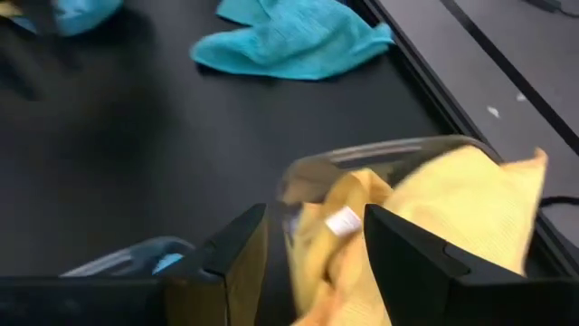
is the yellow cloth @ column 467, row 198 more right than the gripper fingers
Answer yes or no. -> Yes.
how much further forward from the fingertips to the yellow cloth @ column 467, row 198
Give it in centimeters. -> 7.7
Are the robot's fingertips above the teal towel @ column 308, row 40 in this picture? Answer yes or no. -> No.
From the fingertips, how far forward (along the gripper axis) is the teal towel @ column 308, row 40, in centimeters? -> 28.7
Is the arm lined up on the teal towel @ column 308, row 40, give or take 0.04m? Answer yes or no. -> No.
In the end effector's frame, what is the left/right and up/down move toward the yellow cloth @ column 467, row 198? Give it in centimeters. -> 10.5 right and 3.3 down
